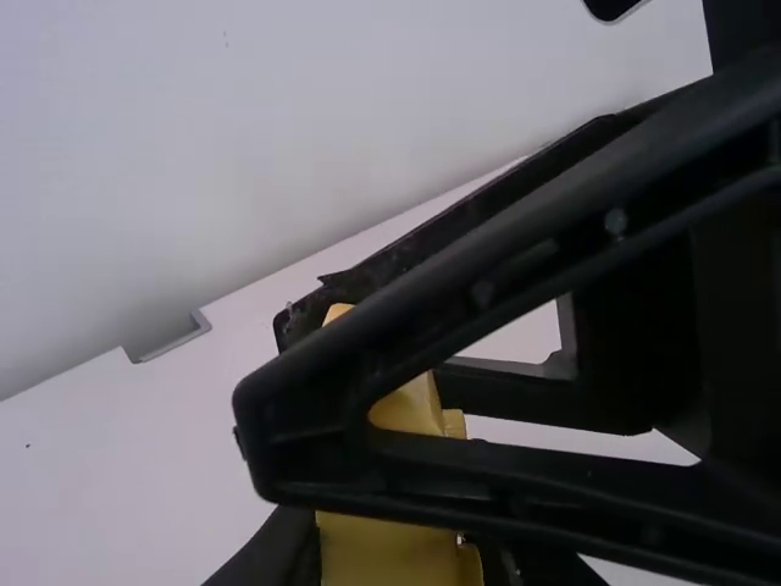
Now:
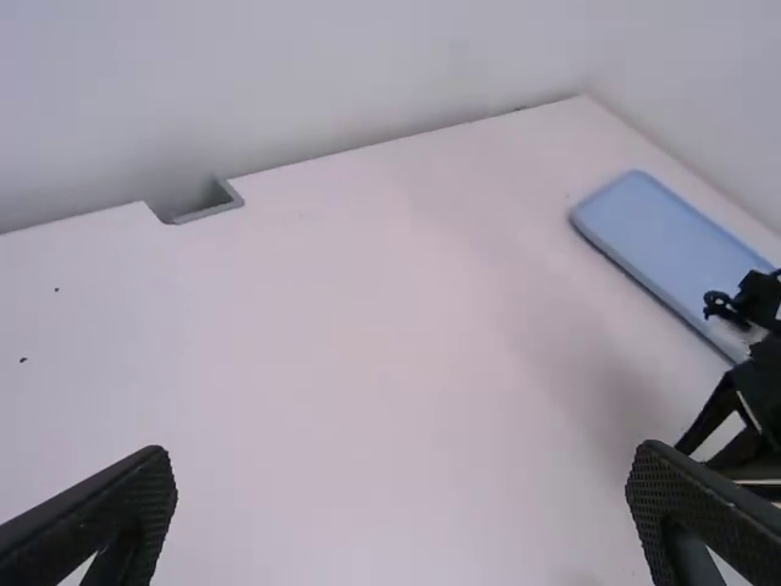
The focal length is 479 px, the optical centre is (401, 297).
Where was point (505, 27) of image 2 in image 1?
[477, 82]
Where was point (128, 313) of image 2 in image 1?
[81, 459]
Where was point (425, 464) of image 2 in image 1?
out of view
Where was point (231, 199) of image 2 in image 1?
[198, 326]
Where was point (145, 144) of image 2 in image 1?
[116, 297]
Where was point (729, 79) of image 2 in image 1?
out of view
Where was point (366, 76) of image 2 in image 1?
[324, 177]
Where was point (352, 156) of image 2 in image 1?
[330, 253]
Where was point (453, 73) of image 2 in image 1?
[431, 143]
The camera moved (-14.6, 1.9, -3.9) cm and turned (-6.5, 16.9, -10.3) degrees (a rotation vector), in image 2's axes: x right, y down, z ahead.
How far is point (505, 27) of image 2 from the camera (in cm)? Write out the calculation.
In image 1: (477, 82)
Lens distortion: small
Without the rotation = (477, 82) rotated by (6.5, -16.9, 10.3) degrees = (380, 22)
Shift in x = 380 - 505 = -125 px
Pixels from centre = 380 - 401 = -21 px
Depth = (focal length · move right - pixels from centre · move ahead) / shift = (479 · (-14.6) - (-21) · (-3.9)) / (-125) = (-6993.4 - 81.9) / (-125) = -7075.3 / (-125) = 56.6 cm
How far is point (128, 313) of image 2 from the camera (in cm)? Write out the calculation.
In image 1: (81, 459)
Lens distortion: small
Without the rotation = (81, 459) rotated by (6.5, -16.9, 10.3) degrees = (-196, 350)
Shift in x = -196 - 128 = -324 px
Pixels from centre = -196 - 401 = -597 px
Depth = (focal length · move right - pixels from centre · move ahead) / shift = (479 · (-14.6) - (-597) · (-3.9)) / (-324) = (-6993.4 - 2328.3) / (-324) = -9321.7 / (-324) = 28.8 cm
